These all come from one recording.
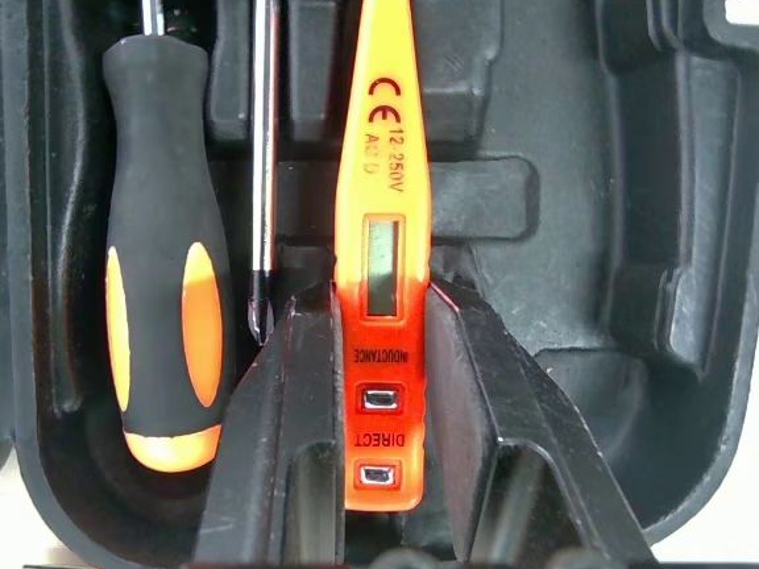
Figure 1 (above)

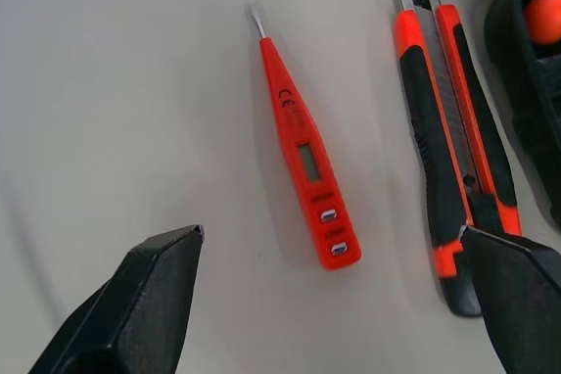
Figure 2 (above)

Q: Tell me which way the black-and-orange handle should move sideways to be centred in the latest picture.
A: Left
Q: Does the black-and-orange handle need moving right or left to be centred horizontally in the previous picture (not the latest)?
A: Right
